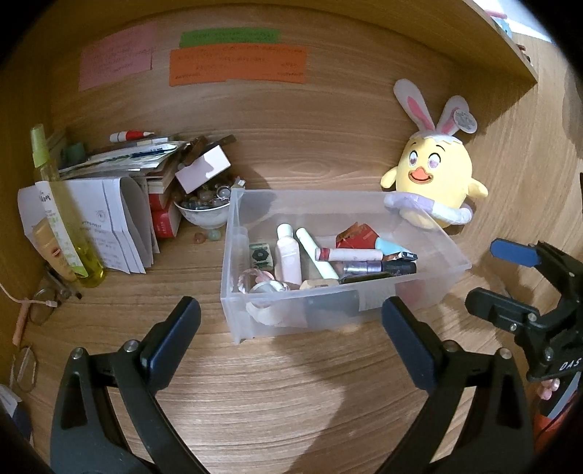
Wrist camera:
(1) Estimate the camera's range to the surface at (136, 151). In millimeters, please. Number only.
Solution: 210
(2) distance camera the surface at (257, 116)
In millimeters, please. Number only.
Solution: 312
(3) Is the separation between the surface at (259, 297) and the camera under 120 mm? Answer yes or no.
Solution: no
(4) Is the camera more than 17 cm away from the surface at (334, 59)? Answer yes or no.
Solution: yes
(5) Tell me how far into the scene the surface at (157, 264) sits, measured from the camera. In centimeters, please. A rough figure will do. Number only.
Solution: 26
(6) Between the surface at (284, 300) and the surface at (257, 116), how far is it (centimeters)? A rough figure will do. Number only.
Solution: 28
